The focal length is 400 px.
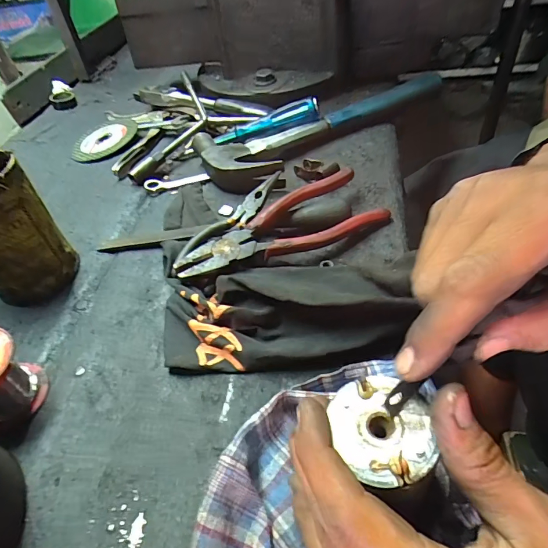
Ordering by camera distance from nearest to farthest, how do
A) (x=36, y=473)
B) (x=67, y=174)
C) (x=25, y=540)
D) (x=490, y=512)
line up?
(x=490, y=512)
(x=25, y=540)
(x=36, y=473)
(x=67, y=174)

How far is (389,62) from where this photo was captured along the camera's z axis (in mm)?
544

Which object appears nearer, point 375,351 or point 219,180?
point 375,351

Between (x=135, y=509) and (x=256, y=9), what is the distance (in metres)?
0.587

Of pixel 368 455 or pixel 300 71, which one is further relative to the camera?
pixel 300 71

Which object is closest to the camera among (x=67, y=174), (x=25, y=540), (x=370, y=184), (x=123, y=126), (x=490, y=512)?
(x=490, y=512)

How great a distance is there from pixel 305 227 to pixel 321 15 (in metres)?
0.332

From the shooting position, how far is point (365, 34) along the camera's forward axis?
52.6 cm

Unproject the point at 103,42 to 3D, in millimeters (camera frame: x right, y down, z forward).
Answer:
(-347, -472, 807)

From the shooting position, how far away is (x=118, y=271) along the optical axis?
1.247 feet

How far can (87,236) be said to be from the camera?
42.2 cm

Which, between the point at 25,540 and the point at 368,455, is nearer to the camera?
the point at 368,455

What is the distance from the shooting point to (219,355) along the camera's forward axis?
30.0cm

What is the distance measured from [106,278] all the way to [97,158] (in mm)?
248

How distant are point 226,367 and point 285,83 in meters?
0.427

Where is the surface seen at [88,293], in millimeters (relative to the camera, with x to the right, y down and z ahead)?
(-171, 18, 364)

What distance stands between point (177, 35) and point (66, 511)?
0.590m

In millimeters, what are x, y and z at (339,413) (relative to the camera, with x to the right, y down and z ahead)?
(30, 64, 180)

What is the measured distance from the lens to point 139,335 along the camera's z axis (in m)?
0.324

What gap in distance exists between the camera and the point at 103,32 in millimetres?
792

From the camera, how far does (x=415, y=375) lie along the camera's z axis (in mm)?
167

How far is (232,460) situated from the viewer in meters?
0.224

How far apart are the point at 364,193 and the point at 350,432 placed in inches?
11.67
